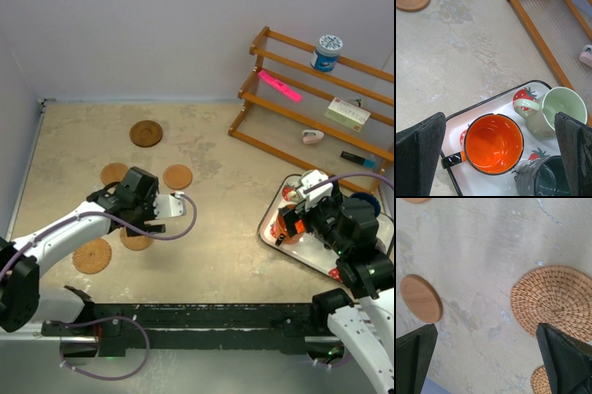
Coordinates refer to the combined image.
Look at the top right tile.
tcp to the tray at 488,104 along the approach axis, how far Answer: 0.136 metres
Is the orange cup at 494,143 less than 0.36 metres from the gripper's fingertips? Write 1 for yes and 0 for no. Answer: 1
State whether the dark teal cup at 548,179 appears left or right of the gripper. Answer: right
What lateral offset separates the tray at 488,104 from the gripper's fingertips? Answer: left: 0.025 metres
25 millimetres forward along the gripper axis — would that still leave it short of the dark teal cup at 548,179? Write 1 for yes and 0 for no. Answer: 0
